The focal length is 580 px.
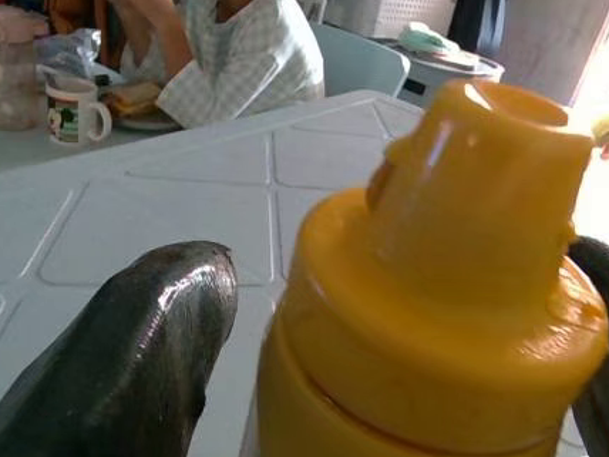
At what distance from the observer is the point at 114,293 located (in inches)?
2.87

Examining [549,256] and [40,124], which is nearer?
[549,256]

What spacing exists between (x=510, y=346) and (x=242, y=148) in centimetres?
34.0

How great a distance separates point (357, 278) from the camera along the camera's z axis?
62 millimetres

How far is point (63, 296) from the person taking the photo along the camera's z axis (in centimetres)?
23.1

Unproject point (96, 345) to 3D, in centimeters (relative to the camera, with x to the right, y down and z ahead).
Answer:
(-2.3, 1.3, 6.5)

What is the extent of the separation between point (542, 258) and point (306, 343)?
0.027 m

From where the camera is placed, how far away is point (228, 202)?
0.322 meters

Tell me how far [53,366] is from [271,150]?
33.9cm

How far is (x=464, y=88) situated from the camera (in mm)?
60

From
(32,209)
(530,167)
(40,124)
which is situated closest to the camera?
(530,167)

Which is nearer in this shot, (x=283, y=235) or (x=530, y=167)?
(x=530, y=167)

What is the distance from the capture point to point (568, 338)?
6.2cm

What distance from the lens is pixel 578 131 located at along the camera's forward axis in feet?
0.189

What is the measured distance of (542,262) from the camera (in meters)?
0.060

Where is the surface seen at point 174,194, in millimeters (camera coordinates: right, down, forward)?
(-70, -19, 317)

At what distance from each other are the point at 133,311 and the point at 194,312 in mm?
12

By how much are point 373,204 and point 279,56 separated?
0.934m

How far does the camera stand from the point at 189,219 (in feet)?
0.976

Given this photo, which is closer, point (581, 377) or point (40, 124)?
point (581, 377)

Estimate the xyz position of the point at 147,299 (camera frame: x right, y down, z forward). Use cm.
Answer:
(-1.9, 0.9, 7.1)

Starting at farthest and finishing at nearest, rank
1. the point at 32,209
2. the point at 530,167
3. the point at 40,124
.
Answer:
the point at 40,124 → the point at 32,209 → the point at 530,167

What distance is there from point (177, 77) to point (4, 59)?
24.4cm
